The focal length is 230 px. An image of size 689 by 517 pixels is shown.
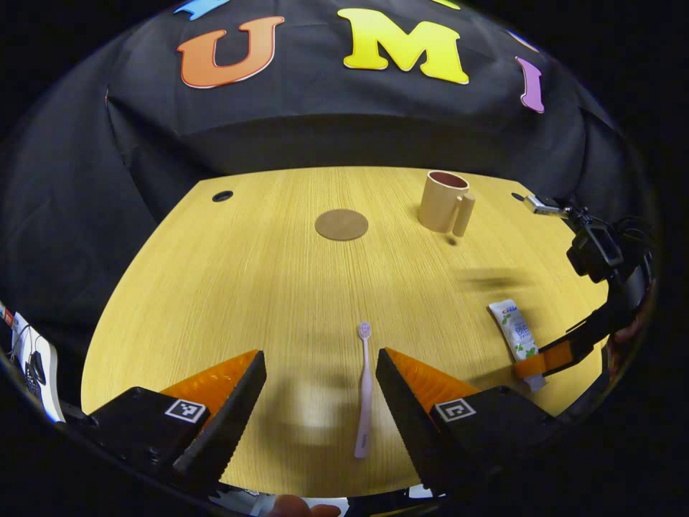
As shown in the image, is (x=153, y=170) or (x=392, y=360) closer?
(x=392, y=360)

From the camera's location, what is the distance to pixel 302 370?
211 mm

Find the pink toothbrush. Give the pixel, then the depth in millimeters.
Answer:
[365, 390], 189 millimeters

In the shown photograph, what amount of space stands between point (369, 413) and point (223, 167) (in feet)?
2.496

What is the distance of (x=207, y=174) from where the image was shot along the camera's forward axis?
60.0 cm

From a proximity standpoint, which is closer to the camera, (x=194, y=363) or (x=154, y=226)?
(x=194, y=363)

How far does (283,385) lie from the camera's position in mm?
195

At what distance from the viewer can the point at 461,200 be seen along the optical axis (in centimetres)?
32.7

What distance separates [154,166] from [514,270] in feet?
3.326

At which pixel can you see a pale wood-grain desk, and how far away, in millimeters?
(269, 286), 296 millimeters

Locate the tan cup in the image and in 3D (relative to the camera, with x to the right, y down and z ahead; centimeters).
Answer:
(441, 202), at (16.7, -10.8, 36.1)

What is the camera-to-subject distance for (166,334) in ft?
0.717

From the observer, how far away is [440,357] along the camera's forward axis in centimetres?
22.3

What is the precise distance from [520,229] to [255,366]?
603 millimetres

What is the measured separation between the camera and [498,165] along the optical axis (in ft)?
2.145

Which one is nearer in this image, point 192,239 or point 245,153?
point 192,239

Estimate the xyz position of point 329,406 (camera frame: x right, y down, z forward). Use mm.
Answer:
(-11, 164, 181)

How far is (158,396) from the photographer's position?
0.184 feet

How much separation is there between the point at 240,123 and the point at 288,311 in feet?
1.949

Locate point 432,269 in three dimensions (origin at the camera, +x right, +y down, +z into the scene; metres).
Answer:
(0.133, 0.018, 0.330)

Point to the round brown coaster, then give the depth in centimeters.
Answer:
[341, 225], 41.2 centimeters
